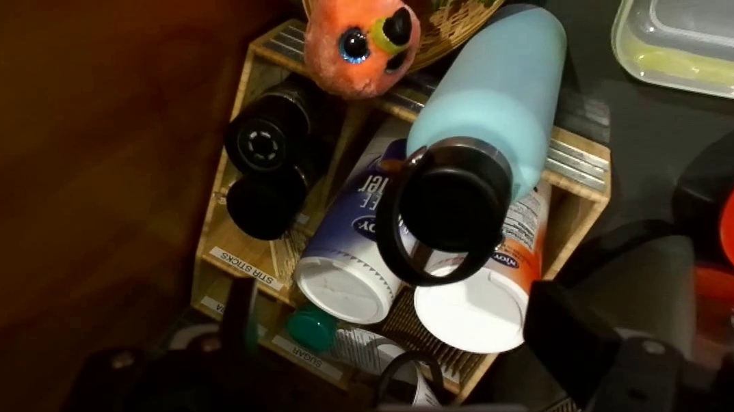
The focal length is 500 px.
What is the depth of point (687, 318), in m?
0.360
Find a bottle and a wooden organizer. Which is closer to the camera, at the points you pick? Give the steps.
Bottle: at (477, 145), depth ≈ 23.1 cm
Wooden organizer: at (234, 255), depth ≈ 53.7 cm
Depths: 23.1 < 53.7
Answer: bottle
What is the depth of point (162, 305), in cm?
52.2
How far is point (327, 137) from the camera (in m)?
0.465
